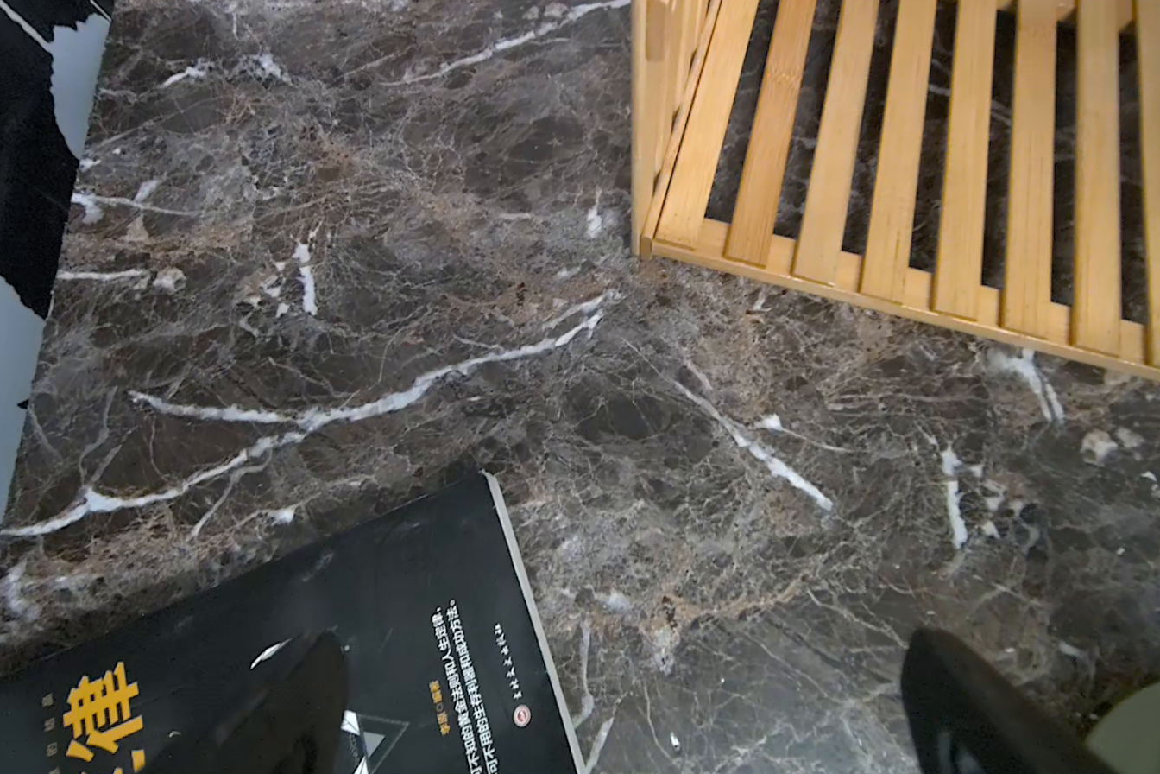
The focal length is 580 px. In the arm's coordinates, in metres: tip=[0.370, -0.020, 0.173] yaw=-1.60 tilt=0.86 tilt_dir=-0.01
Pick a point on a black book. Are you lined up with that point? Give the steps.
Black book: pixel (437, 634)
Where the gripper would land if lowered vertically: (631, 611)
Error right in the image ≈ -0.075 m
Error up in the image ≈ -0.006 m
Image right, in the arm's axes = (cos(yaw), sin(yaw)) = (cos(-1.60), sin(-1.60)) = (-0.029, -1.000)
Image up, in the arm's axes = (-sin(yaw), cos(yaw)) = (1.000, -0.029)
Move = error right · image right + error up · image up = -0.075 · (-0.029, -1.000) + (-0.006) · (1.000, -0.029) = (-0.004, 0.075) m
Target = tip + move = (0.370, -0.020) + (-0.004, 0.075) = (0.366, 0.055) m
Length of the move = √((-0.004)² + 0.075²) = 0.075 m
Lined up (within 0.02 m)? 0.075 ≥ 0.02, so no
